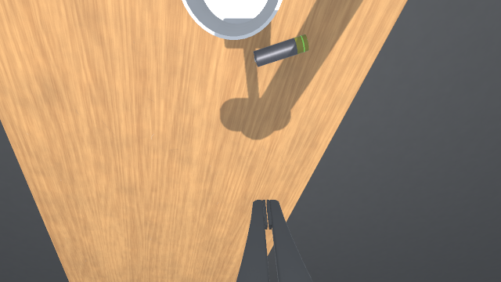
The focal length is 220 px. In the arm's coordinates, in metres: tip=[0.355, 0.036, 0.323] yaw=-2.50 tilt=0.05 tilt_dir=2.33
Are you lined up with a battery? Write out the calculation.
Battery: at (281, 50)
Going straight down, the gripper lands at: (252, 70)
Gap right in the picture ≈ 0.036 m
Gap up in the picture ≈ 0.032 m
Picture right, in the arm's axes = (cos(yaw), sin(yaw)) = (cos(-2.50), sin(-2.50)) = (-0.801, -0.598)
Picture up, in the arm's axes = (-sin(yaw), cos(yaw)) = (0.598, -0.801)
Move = gap right × picture right + gap up × picture up = 0.036 × (-0.801, -0.598) + 0.032 × (0.598, -0.801) = (-0.010, -0.047) m
Goal = tip + move = (0.355, 0.036) + (-0.010, -0.047) = (0.345, -0.011) m
Length of the move = √((-0.010)² + (-0.047)²) = 0.048 m
Lined up (within 0.02 m)? 0.048 ≥ 0.02, so no
